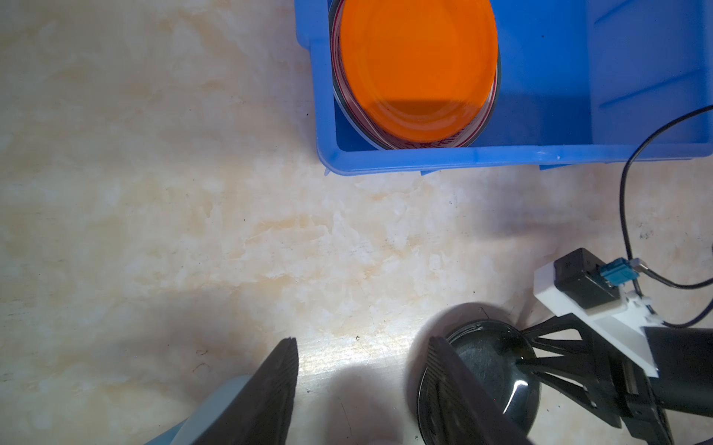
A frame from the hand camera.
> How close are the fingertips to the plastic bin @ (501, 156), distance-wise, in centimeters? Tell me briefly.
approx 16.0cm
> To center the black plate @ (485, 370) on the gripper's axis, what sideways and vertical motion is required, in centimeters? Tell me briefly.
About 14.7cm to the right and 18.9cm down.
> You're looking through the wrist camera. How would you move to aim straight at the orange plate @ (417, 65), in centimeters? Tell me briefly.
Approximately 5.9cm to the right and 10.0cm up.
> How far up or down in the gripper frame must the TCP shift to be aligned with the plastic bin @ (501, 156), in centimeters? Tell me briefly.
It's 4.2cm up in the gripper's frame.
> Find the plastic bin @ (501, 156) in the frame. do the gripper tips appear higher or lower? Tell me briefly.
The gripper tips are lower in the frame.
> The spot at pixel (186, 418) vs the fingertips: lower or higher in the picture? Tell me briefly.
In the picture, the spot at pixel (186, 418) appears lower than the fingertips.
